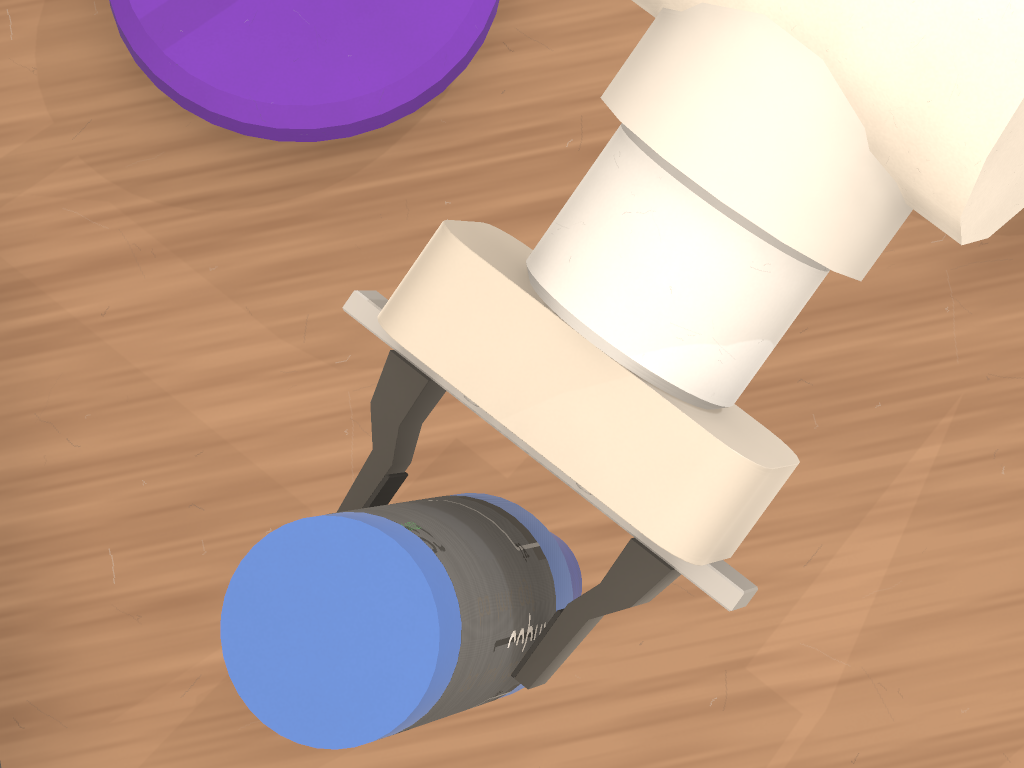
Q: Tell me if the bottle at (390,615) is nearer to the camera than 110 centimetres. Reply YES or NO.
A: YES.
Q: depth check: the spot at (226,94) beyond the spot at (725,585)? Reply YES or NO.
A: YES.
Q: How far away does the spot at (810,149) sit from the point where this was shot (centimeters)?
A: 78.1
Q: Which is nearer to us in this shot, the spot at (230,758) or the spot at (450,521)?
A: spot at (450,521)
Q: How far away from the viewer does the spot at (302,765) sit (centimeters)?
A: 94.3
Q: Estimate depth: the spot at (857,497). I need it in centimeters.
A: 97.4
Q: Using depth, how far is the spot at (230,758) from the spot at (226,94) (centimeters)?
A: 19.3
